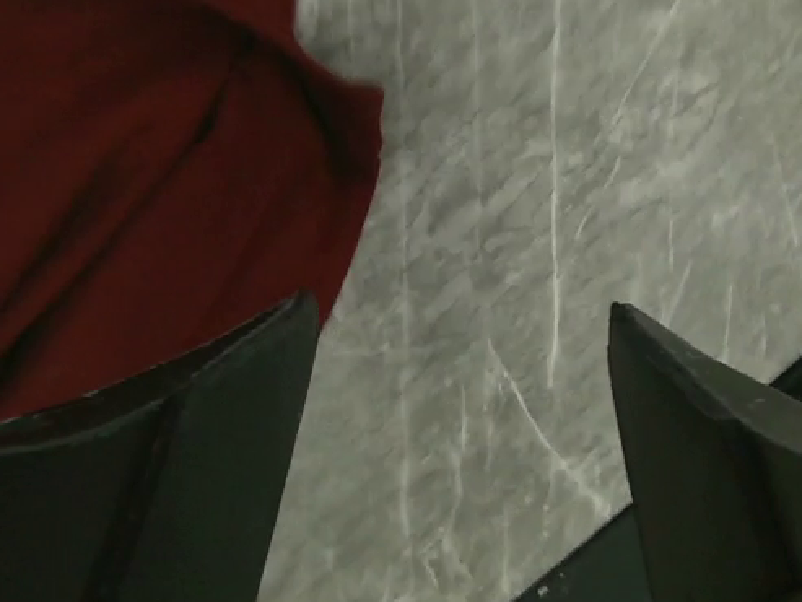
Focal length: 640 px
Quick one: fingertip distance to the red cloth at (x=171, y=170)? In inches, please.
roughly 3.8 inches
